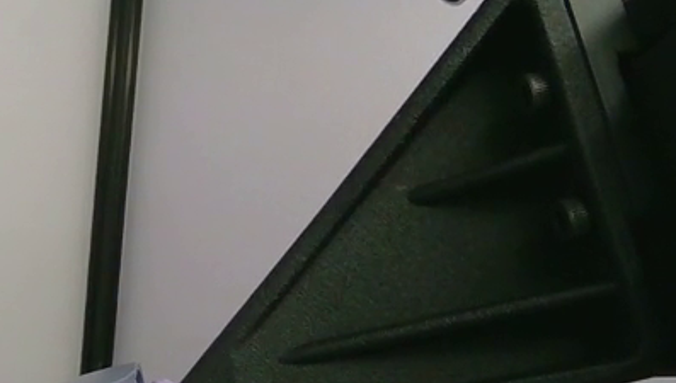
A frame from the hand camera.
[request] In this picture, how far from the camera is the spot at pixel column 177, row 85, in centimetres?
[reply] About 85.9 centimetres.
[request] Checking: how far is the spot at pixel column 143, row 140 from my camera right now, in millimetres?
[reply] About 876 millimetres.
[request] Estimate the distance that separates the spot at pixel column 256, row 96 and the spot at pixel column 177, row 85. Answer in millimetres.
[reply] About 111 millimetres.
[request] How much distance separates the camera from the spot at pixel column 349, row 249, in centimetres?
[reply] About 12.5 centimetres.
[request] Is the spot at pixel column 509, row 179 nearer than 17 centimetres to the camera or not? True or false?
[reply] True.
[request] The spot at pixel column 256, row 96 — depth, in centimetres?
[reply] About 81.1 centimetres.
